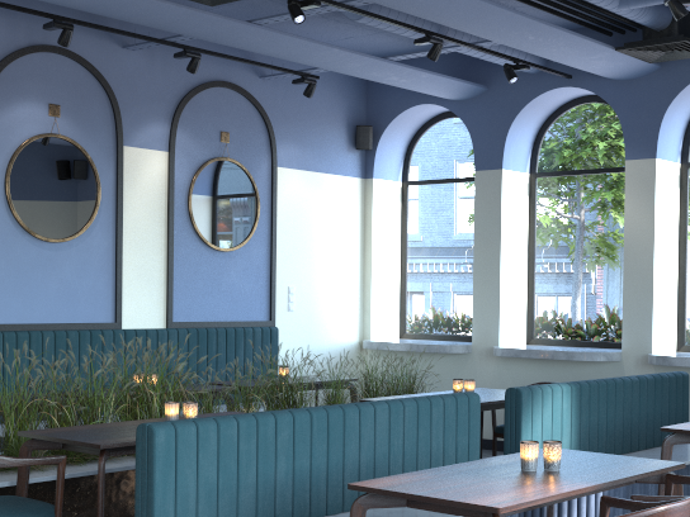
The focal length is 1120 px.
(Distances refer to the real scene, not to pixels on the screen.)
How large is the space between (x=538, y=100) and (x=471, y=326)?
241 centimetres

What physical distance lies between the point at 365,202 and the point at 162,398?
4.91 m

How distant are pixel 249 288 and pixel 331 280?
1131 millimetres

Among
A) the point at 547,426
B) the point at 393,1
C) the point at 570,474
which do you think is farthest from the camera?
the point at 393,1

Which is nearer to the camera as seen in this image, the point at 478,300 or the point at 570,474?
the point at 570,474

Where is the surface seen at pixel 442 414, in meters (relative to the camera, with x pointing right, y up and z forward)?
(0.50, -0.81, 5.75)

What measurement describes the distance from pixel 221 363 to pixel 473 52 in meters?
3.54

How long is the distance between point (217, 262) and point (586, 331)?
351cm

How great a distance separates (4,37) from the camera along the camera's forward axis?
28.7 feet

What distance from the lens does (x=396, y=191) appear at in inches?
473

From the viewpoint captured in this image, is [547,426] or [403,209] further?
[403,209]

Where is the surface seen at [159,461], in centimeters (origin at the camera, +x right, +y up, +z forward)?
(-72, -79, 439)

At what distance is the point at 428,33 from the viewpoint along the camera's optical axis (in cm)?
861

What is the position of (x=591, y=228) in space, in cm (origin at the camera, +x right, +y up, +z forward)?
(233, 28, 1055)

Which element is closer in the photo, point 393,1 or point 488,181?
point 393,1

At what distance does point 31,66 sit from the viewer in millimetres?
8913

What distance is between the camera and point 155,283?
976 centimetres

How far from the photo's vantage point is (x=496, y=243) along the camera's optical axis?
10.7 meters

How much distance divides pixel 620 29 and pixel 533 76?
992 mm

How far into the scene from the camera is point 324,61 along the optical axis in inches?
369

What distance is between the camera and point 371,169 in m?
11.8

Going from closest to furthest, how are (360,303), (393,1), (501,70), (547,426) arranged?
(547,426) < (393,1) < (501,70) < (360,303)

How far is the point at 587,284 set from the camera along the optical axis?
10.6 m
